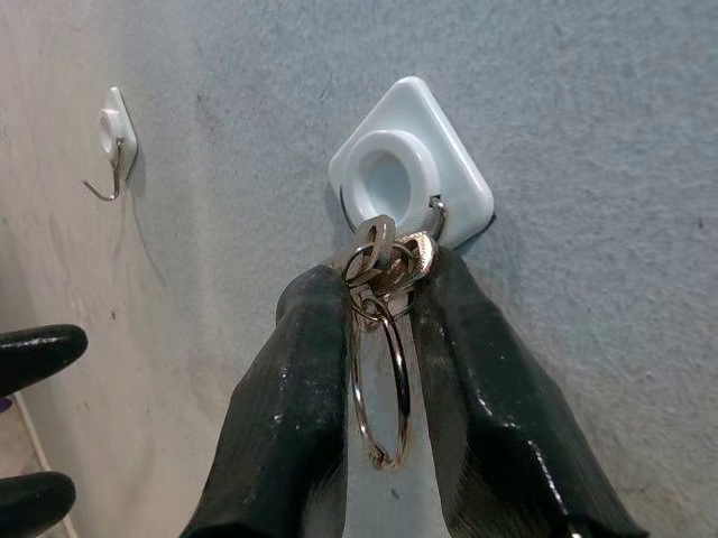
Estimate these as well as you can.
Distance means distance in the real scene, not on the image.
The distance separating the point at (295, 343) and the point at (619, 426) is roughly 2.6 inches.
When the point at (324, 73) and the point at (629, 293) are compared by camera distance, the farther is the point at (324, 73).
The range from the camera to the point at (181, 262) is 9.0 inches.
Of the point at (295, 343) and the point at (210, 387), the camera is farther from the point at (210, 387).
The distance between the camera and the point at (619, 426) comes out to 3.5 inches.
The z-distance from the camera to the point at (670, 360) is 3.2 inches.
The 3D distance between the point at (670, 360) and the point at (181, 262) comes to 8.3 inches.
